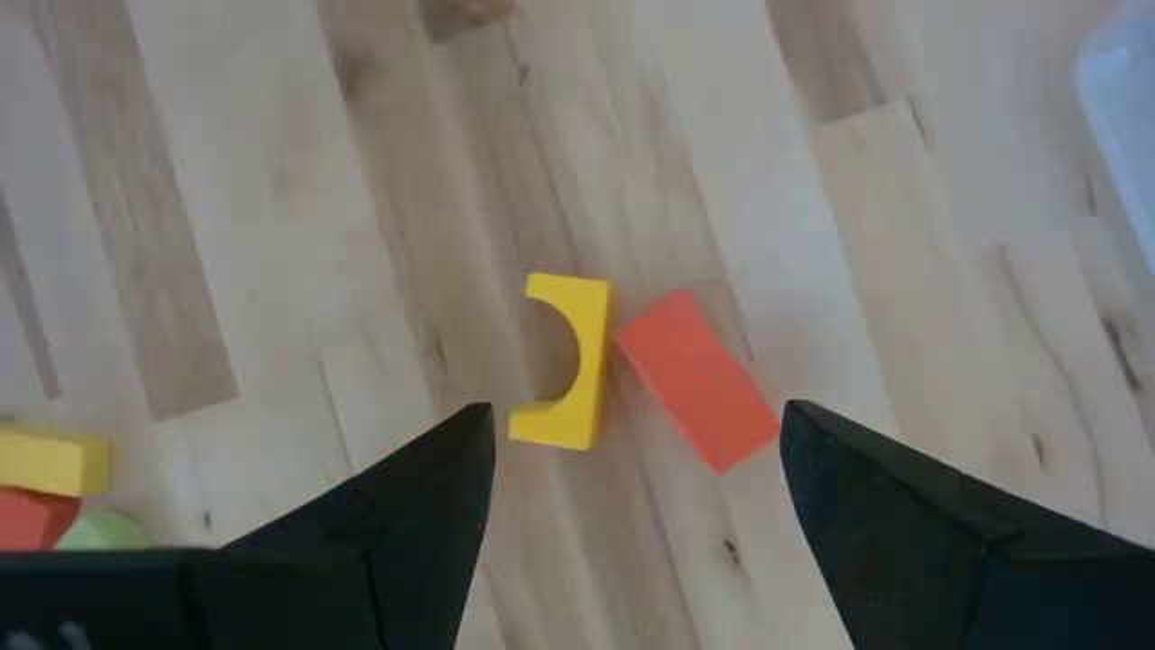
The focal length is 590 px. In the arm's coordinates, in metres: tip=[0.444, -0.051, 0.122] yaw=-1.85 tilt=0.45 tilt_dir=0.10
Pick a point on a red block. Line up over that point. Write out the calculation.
Red block: pixel (695, 378)
Spot straight below the gripper: (662, 397)
Error right in the picture ≈ 0.011 m
Error up in the picture ≈ 0.007 m
Picture right, in the arm's axes = (cos(yaw), sin(yaw)) = (cos(-1.85), sin(-1.85)) = (-0.276, -0.961)
Picture up, in the arm's axes = (-sin(yaw), cos(yaw)) = (0.961, -0.276)
Move = error right * picture right + error up * picture up = 0.011 * (-0.276, -0.961) + 0.007 * (0.961, -0.276) = (0.004, -0.013) m
Target = tip + move = (0.444, -0.051) + (0.004, -0.013) = (0.448, -0.064) m
Length of the move = sqrt(0.004^2 + (-0.013)^2) = 0.014 m
Lined up before moving (within 0.02 m)? 0.014 < 0.02, so yes
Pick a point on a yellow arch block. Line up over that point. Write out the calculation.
Yellow arch block: pixel (592, 365)
Spot straight below the gripper: (662, 397)
Error right in the picture ≈ -0.024 m
Error up in the picture ≈ 0.012 m
Picture right, in the arm's axes = (cos(yaw), sin(yaw)) = (cos(-1.85), sin(-1.85)) = (-0.276, -0.961)
Picture up, in the arm's axes = (-sin(yaw), cos(yaw)) = (0.961, -0.276)
Move = error right * picture right + error up * picture up = -0.024 * (-0.276, -0.961) + 0.012 * (0.961, -0.276) = (0.018, 0.020) m
Target = tip + move = (0.444, -0.051) + (0.018, 0.020) = (0.462, -0.031) m
Length of the move = sqrt(0.018^2 + 0.020^2) = 0.027 m
Lined up before moving (within 0.02 m)? 0.027 >= 0.02, so no
